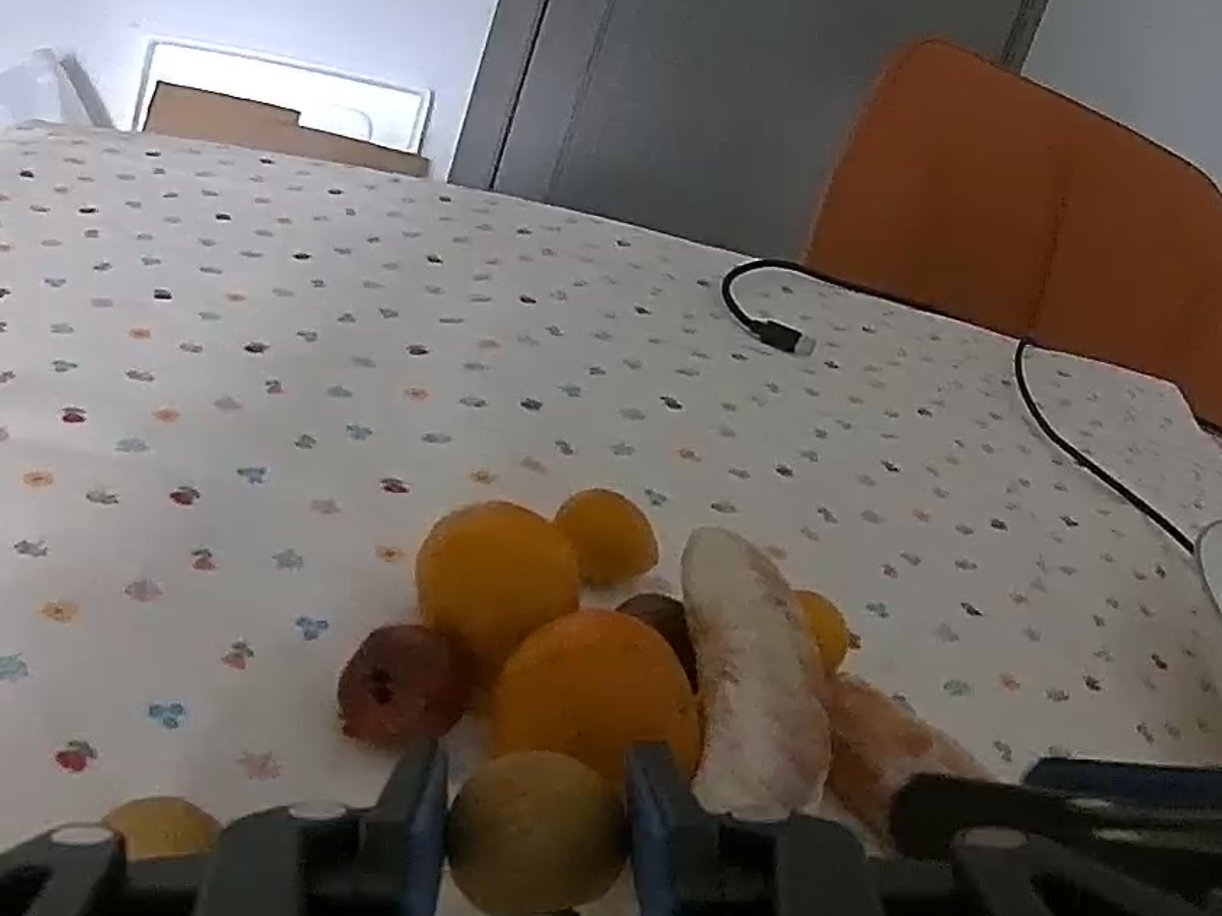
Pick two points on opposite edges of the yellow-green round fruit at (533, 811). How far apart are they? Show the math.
Actual size ≈ 2.1 cm
Opposite edges: (527, 753), (545, 913)
Apparent size = √((545 - 527)² + (913 - 753)²) = 161 px
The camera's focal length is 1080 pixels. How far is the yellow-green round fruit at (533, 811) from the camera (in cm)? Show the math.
Distance = focal length × actual size / apparent size = 1080 × 2.1 / 161 = 14.1 cm
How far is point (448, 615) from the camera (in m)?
0.212
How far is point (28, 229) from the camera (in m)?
0.357
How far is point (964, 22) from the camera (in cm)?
160.6
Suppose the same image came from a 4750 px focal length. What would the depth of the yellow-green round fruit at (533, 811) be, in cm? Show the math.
Distance = focal length × actual size / apparent size = 4750 × 2.1 / 161 = 62.0 cm
